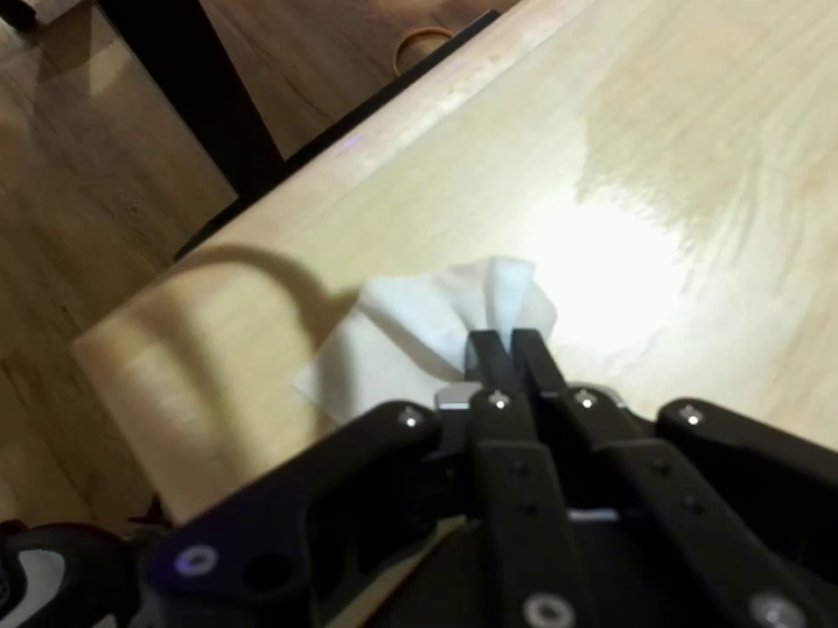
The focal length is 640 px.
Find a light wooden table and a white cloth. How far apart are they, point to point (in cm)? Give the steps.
Light wooden table: at (793, 174), depth ≈ 18.2 cm
White cloth: at (391, 349), depth ≈ 17.9 cm
Difference in the image plane ≈ 12.4 cm
Depth difference = 18.2 - 17.9 = 0.3 cm
Total distance = √(difference in the image plane² + depth difference²) = √(12.4² + 0.3²) = 12.4 cm
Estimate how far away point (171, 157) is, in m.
1.137
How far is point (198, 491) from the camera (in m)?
0.177
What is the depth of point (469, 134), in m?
0.199
